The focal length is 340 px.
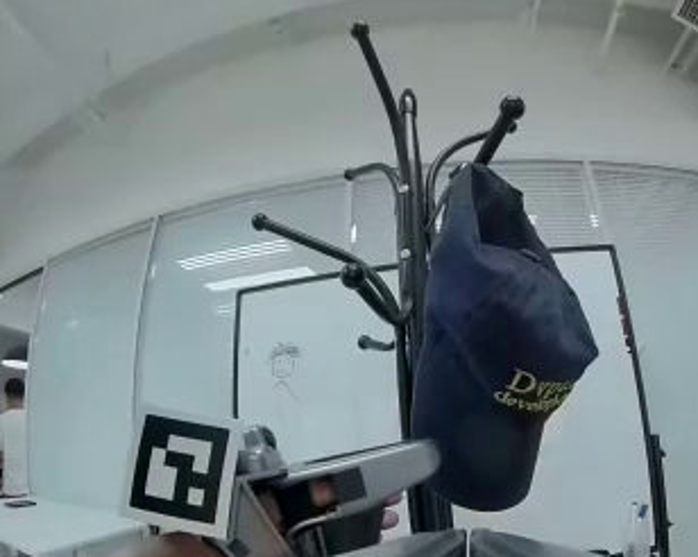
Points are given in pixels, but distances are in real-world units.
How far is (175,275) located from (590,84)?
2.351 m

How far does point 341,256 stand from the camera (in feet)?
1.404

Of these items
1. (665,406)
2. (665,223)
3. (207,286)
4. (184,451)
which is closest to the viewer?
(184,451)

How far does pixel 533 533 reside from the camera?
586 mm

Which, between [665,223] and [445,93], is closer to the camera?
[665,223]

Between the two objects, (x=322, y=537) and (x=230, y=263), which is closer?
(x=322, y=537)

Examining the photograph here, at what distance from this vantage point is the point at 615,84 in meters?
1.502

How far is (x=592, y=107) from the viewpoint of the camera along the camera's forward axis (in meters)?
1.476

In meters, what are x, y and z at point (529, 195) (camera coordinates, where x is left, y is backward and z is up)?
(-0.744, -1.374, 0.395)

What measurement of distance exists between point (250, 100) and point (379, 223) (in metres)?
1.289

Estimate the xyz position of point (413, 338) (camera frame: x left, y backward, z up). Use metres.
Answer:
(-0.066, -0.356, -0.062)

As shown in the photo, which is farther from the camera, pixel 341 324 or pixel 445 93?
pixel 445 93

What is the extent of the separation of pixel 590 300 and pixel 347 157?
1312 millimetres

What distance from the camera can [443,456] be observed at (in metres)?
0.212

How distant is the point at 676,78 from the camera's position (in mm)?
1425

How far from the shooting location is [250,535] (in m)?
0.162

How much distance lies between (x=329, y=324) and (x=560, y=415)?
69.8 cm

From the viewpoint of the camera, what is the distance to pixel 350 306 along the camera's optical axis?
103.8 cm

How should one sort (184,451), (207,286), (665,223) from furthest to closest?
1. (207,286)
2. (665,223)
3. (184,451)

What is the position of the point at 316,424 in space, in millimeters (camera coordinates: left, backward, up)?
(109, -934, -399)

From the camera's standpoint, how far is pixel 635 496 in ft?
1.705

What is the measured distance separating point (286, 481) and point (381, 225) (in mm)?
1371

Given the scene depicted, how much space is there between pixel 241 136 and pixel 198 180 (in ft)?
1.065
